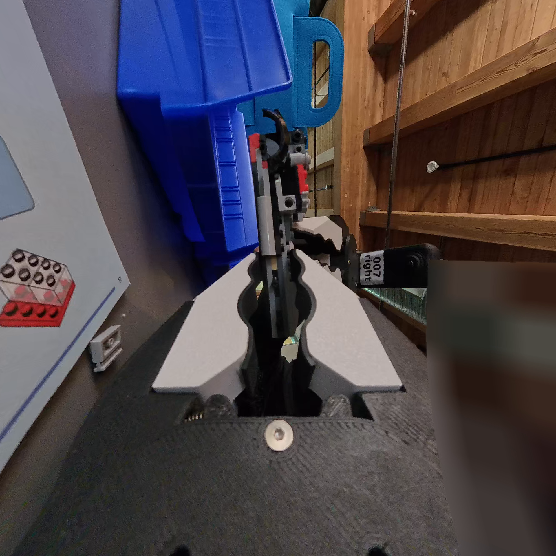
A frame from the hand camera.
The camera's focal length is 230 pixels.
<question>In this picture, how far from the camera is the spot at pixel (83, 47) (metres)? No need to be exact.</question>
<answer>Estimated at 0.11 metres.</answer>
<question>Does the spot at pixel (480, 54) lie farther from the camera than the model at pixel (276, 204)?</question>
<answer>Yes</answer>
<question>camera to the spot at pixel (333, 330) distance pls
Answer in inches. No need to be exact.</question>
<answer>3 inches or so.</answer>
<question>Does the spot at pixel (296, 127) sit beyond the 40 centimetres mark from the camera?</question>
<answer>Yes</answer>
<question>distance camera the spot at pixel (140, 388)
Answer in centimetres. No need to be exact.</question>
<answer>It's about 6 centimetres away.</answer>
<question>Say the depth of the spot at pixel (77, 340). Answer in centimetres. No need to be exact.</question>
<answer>8 centimetres.</answer>
